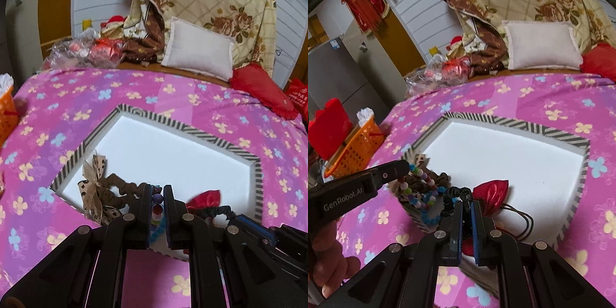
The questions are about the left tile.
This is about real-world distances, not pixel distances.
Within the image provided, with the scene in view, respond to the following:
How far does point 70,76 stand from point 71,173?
485 millimetres

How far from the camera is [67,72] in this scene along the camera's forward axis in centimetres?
49.7

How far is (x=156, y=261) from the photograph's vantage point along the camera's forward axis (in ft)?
0.55

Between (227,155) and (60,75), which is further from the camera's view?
(60,75)

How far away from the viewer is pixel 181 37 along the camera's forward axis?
618 millimetres

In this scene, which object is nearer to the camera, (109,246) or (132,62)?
(109,246)

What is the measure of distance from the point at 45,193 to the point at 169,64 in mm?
754

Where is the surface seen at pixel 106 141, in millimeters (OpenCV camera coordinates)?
(-95, -24, 281)

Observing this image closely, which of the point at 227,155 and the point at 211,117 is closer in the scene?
the point at 227,155

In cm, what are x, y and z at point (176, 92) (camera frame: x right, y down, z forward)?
(7.2, -19.6, 42.7)

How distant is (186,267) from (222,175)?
0.18 meters

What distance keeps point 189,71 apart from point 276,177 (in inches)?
25.31

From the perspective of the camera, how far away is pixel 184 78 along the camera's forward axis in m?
0.50

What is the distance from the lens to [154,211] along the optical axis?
12.2 centimetres

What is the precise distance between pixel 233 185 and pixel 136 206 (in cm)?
22.9

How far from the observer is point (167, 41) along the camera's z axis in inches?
25.41

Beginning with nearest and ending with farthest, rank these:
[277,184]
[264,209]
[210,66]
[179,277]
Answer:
[179,277]
[264,209]
[277,184]
[210,66]

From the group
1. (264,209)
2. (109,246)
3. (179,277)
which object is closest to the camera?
(109,246)

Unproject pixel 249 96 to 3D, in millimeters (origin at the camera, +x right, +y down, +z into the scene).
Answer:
(407, -247, 491)

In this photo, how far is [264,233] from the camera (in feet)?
0.32

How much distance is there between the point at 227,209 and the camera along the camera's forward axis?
0.14m

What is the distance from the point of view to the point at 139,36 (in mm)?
578

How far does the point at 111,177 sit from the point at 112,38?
83.3cm
